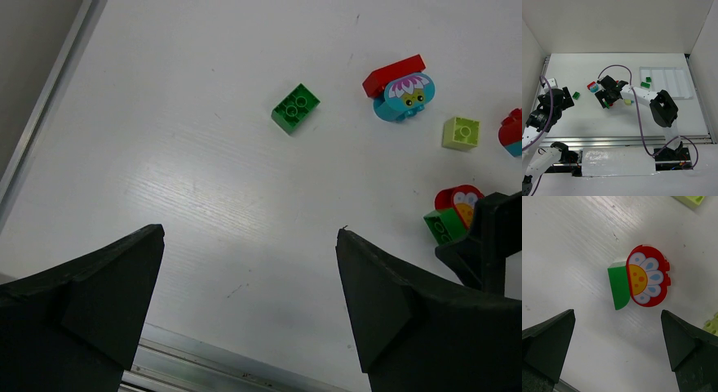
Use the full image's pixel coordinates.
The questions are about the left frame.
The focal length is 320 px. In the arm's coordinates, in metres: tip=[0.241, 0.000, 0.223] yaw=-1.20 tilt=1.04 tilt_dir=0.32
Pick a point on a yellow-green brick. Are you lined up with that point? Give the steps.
Yellow-green brick: at (462, 133)
Spot straight below the gripper: (238, 244)
Offset right in the picture ≈ 0.264 m
Offset up in the picture ≈ 0.131 m
Picture right, in the arm's axes = (cos(yaw), sin(yaw)) = (cos(-1.20), sin(-1.20)) = (0.362, -0.932)
Picture up, in the arm's axes = (-sin(yaw), cos(yaw)) = (0.932, 0.362)
Move = offset right × picture right + offset up × picture up = 0.264 × (0.362, -0.932) + 0.131 × (0.932, 0.362) = (0.218, -0.199) m
Goal = tip + move = (0.241, 0.000) + (0.218, -0.199) = (0.459, -0.199) m
Distance to move = √(0.218² + (-0.199)²) = 0.295 m
Lined up (within 0.02 m)? 0.295 ≥ 0.02, so no
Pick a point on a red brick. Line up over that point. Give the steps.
Red brick: at (513, 131)
Spot straight below the gripper: (238, 244)
Offset right in the picture ≈ 0.322 m
Offset up in the picture ≈ 0.133 m
Picture right, in the arm's axes = (cos(yaw), sin(yaw)) = (cos(-1.20), sin(-1.20)) = (0.362, -0.932)
Picture up, in the arm's axes = (-sin(yaw), cos(yaw)) = (0.932, 0.362)
Move = offset right × picture right + offset up × picture up = 0.322 × (0.362, -0.932) + 0.133 × (0.932, 0.362) = (0.241, -0.252) m
Goal = tip + move = (0.241, 0.000) + (0.241, -0.252) = (0.482, -0.252) m
Distance to move = √(0.241² + (-0.252)²) = 0.349 m
Lined up to begin with (within 0.02 m)? 0.349 ≥ 0.02, so no
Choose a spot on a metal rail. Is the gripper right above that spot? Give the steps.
Metal rail: at (205, 359)
Spot straight below the gripper: (238, 244)
Offset right in the picture ≈ -0.035 m
Offset up in the picture ≈ -0.126 m
Picture right, in the arm's axes = (cos(yaw), sin(yaw)) = (cos(-1.20), sin(-1.20)) = (0.362, -0.932)
Picture up, in the arm's axes = (-sin(yaw), cos(yaw)) = (0.932, 0.362)
Move = offset right × picture right + offset up × picture up = -0.035 × (0.362, -0.932) + (-0.126) × (0.932, 0.362) = (-0.130, -0.013) m
Goal = tip + move = (0.241, 0.000) + (-0.130, -0.013) = (0.111, -0.013) m
Distance to move = √((-0.130)² + (-0.013)²) = 0.131 m
Lined up (within 0.02 m)? 0.131 ≥ 0.02, so no
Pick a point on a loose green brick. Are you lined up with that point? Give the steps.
Loose green brick: at (295, 109)
Spot straight below the gripper: (238, 244)
Offset right in the picture ≈ 0.059 m
Offset up in the picture ≈ 0.148 m
Picture right, in the arm's axes = (cos(yaw), sin(yaw)) = (cos(-1.20), sin(-1.20)) = (0.362, -0.932)
Picture up, in the arm's axes = (-sin(yaw), cos(yaw)) = (0.932, 0.362)
Move = offset right × picture right + offset up × picture up = 0.059 × (0.362, -0.932) + 0.148 × (0.932, 0.362) = (0.159, -0.001) m
Goal = tip + move = (0.241, 0.000) + (0.159, -0.001) = (0.400, -0.001) m
Distance to move = √(0.159² + (-0.001)²) = 0.159 m
Lined up (within 0.02 m)? 0.159 ≥ 0.02, so no
